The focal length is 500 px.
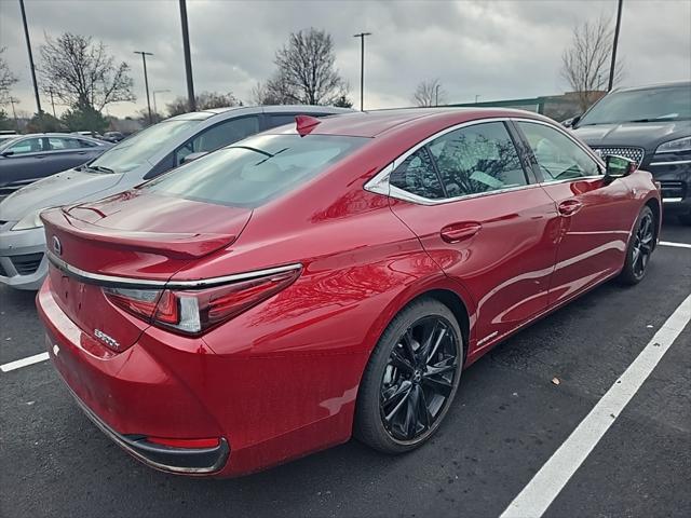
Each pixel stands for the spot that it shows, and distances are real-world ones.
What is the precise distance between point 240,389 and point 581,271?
274 centimetres

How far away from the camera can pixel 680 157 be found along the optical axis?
233 inches

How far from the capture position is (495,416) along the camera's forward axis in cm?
266

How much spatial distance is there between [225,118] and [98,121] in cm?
3001

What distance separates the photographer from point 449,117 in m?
2.71

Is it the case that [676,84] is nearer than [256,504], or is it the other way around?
[256,504]

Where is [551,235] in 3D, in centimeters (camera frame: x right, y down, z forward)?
(126, -14, 303)

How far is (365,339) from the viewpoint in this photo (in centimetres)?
199

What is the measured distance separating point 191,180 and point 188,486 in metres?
1.49

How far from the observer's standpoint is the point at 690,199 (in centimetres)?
598

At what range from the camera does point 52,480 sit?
7.43 feet

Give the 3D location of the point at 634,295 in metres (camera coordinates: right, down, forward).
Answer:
(2.48, 0.31, 4.26)

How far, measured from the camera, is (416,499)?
2.10 m

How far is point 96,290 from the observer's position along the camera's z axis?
1.90 meters

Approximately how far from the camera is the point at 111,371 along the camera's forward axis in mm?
1767

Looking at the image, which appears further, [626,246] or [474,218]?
[626,246]

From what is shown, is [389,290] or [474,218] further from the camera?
[474,218]

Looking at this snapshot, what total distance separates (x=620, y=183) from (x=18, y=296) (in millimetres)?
5356

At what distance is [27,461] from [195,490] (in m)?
0.91

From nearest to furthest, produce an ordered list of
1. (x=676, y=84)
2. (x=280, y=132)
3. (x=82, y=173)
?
(x=280, y=132)
(x=82, y=173)
(x=676, y=84)

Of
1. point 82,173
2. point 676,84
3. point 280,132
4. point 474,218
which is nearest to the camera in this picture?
point 474,218

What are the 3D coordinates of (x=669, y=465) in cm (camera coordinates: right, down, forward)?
(146, 93, 223)

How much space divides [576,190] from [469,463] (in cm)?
199
